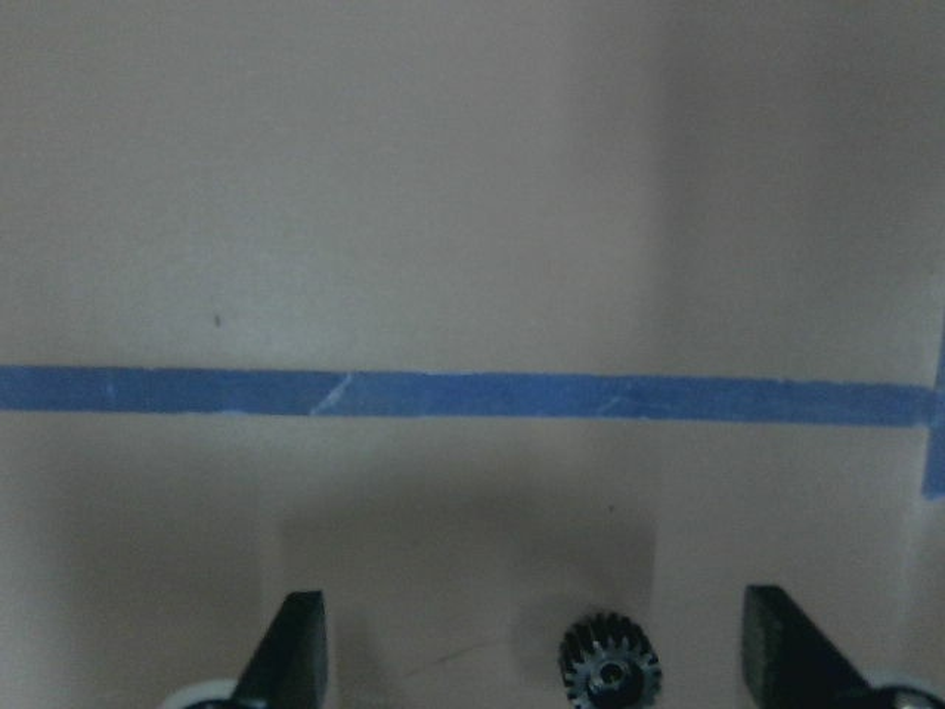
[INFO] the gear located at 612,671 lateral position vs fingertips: Right: 0.7 inches.
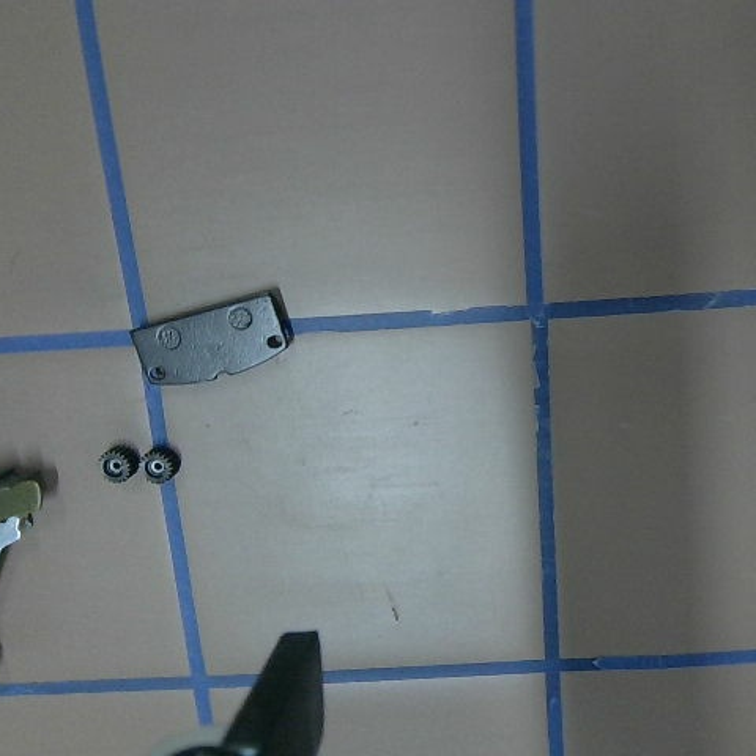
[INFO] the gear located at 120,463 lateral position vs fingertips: Left: 9.5 inches.
